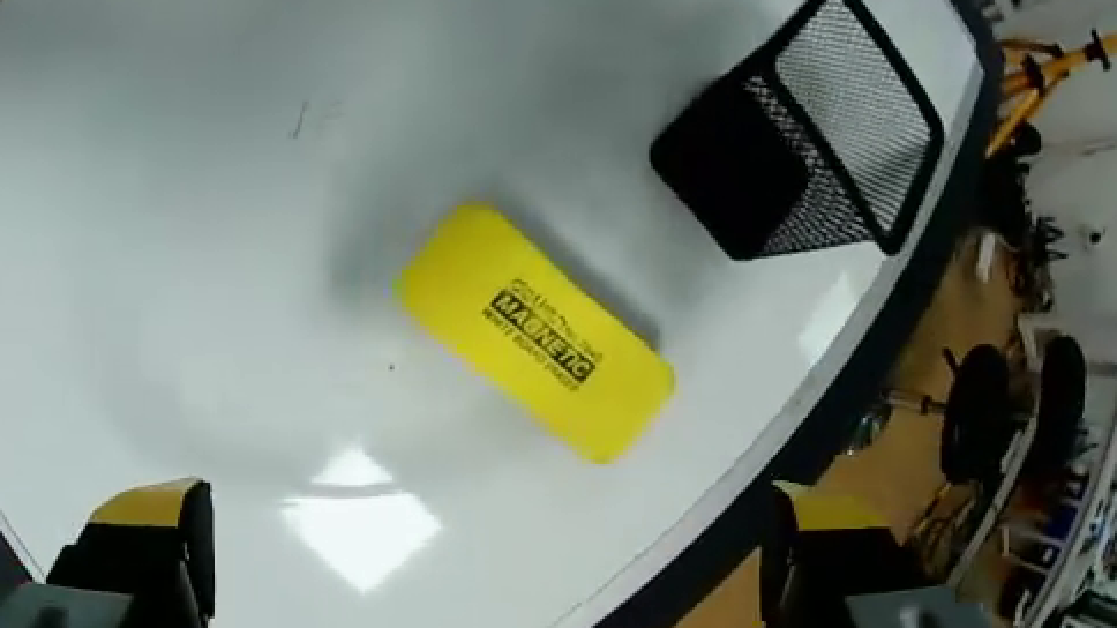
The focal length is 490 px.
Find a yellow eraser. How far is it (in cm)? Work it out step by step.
Pixel: (483, 292)
Endpoints: (496, 381), (575, 285)
Apparent size = √((575 − 496)² + (381 − 285)²) = 124 px
True size ≈ 4.6 cm
Distance = focal length × true size ÷ apparent size = 490 × 4.6 ÷ 124 = 18.2 cm
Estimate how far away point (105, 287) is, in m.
0.187
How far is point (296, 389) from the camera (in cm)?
19.4
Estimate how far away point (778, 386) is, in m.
0.213
